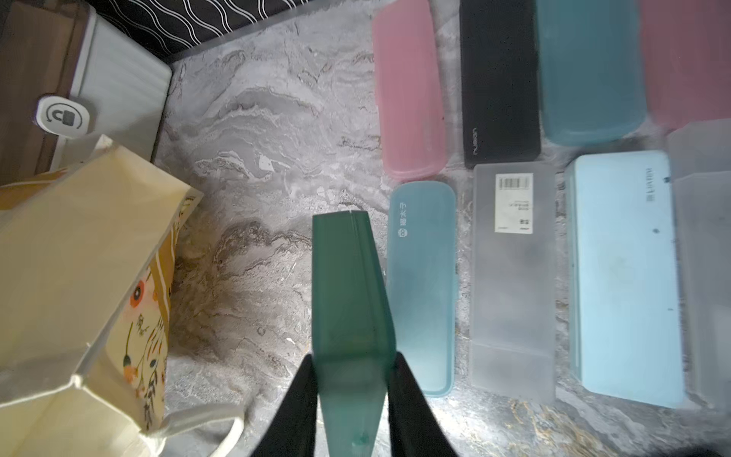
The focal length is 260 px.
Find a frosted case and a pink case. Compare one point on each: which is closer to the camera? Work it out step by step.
Frosted case: pixel (513, 277), depth ~ 24.6 cm
Pink case: pixel (410, 90), depth ~ 32.0 cm
Depths: 24.6 < 32.0
Closer: frosted case
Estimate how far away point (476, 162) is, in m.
0.27
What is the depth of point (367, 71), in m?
0.35
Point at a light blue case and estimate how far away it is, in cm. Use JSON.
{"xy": [625, 277], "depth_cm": 21.6}
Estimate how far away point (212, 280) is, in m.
0.41
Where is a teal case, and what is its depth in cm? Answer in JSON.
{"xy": [421, 284], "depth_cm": 28.4}
